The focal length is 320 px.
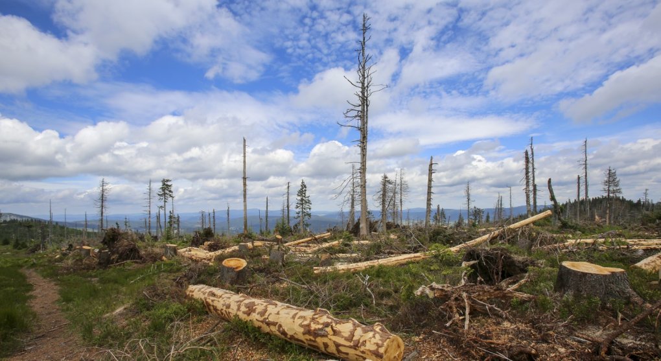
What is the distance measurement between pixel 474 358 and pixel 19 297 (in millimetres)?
13833

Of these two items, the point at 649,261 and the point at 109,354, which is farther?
the point at 649,261

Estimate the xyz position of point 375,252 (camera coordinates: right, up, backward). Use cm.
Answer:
(168, -269, -1183)

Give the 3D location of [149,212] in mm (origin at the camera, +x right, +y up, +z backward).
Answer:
(-25281, -4523, -44156)

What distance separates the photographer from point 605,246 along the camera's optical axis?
10.0m

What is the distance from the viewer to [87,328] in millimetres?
6840

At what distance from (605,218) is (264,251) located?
42962 mm

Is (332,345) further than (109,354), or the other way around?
(109,354)

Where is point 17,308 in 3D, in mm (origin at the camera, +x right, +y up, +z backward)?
(-8566, -3490, -8648)

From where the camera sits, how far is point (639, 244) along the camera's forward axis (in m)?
10.4

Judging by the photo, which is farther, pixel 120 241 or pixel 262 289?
pixel 120 241

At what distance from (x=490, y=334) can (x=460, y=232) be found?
9783mm

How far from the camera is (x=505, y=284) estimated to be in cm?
616

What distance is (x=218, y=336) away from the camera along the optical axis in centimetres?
573

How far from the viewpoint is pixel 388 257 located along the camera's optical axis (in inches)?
421

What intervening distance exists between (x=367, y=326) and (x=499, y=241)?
972cm

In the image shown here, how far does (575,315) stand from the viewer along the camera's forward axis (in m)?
4.91

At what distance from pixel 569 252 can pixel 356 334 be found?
904 centimetres

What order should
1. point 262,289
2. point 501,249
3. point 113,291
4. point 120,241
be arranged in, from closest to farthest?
point 501,249
point 262,289
point 113,291
point 120,241

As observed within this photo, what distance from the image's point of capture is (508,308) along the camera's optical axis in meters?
5.41

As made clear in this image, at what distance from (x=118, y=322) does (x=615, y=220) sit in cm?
4451

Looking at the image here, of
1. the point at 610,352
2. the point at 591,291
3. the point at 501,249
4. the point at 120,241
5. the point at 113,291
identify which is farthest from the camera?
the point at 120,241

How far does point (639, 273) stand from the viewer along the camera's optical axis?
23.5 ft
